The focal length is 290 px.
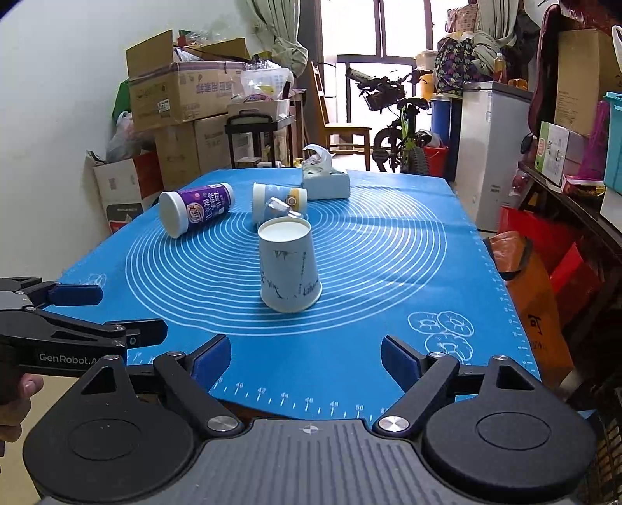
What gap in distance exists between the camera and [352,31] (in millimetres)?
2235

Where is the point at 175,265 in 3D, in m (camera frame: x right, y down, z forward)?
(-0.192, -0.010, 0.382)

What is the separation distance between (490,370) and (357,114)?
10.764 feet

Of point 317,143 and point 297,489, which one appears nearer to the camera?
point 297,489

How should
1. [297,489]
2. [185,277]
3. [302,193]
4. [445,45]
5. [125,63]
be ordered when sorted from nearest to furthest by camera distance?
[297,489]
[185,277]
[302,193]
[125,63]
[445,45]

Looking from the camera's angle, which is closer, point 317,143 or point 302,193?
point 302,193

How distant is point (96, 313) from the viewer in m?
0.296

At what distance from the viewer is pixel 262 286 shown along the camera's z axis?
0.296 meters

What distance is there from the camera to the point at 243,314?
0.294 m

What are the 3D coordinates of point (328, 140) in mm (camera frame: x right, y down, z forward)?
(139, -1009, 2064)

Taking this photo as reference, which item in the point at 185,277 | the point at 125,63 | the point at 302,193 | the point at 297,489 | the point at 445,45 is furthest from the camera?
the point at 445,45

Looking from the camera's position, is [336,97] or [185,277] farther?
[336,97]

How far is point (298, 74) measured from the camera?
1612 millimetres

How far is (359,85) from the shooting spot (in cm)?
119.1

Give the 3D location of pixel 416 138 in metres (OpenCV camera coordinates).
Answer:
(0.452, -0.574, 1.087)

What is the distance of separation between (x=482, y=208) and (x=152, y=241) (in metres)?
1.524

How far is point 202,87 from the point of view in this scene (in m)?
0.854

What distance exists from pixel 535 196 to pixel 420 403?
1.354m

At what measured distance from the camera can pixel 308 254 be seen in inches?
10.81

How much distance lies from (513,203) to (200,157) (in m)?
1.351

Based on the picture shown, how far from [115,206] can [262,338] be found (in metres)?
1.308

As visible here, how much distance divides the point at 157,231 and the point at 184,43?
1.558 m

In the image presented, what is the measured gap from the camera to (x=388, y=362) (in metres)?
0.127
